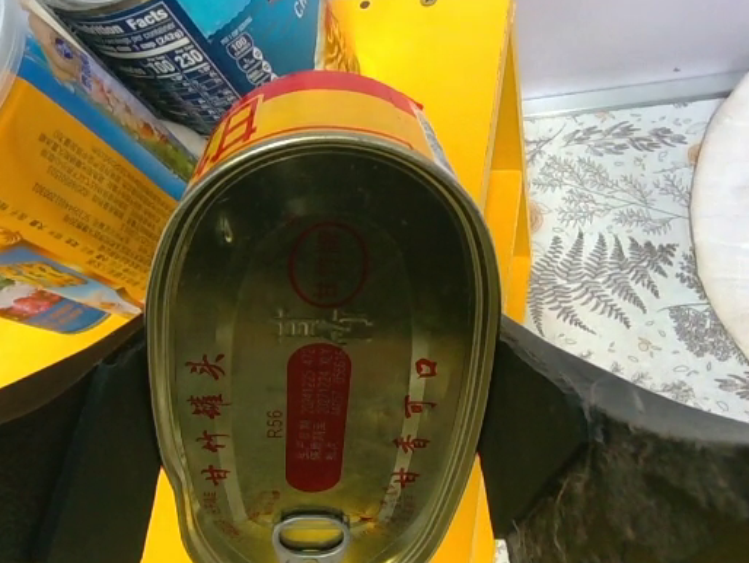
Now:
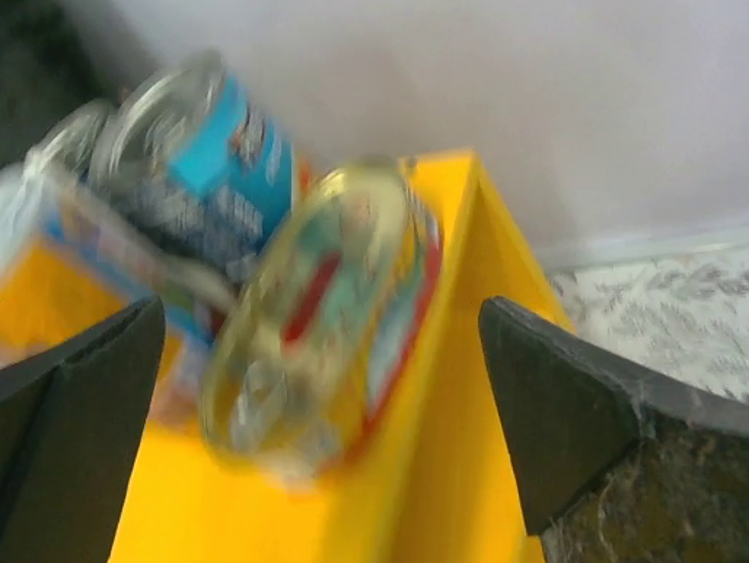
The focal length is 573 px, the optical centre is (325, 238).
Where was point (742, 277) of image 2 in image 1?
[652, 134]
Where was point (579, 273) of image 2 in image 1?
hidden
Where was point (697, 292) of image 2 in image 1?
[611, 148]
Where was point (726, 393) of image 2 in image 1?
[631, 242]
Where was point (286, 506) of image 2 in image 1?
hidden
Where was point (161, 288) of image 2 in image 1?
[166, 154]
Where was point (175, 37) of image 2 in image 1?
out of view
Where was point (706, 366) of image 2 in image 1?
[615, 218]
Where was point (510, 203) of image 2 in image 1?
hidden
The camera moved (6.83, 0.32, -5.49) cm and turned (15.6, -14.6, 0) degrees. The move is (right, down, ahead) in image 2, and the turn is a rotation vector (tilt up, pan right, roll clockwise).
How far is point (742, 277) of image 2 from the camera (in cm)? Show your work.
Match in image 1: (652, 134)
Lens distortion: small
With the camera's turn undone = (652, 134) rotated by (-15.6, 14.6, 0) degrees = (878, 287)
Disparity in x = 878 - 742 = 136 px
Pixels from centre = 878 - 325 = 553 px
Depth = (focal length * move right - pixels from centre * move ahead) / disparity = (573 * 6.83 - 553 * (-5.49)) / 136 = (3913.59 - (-3035.97)) / 136 = 6949.56 / 136 = 51.1 cm
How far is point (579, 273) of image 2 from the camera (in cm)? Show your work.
Match in image 1: hidden, so can't triangulate
Depth by eye: about 60.8 cm
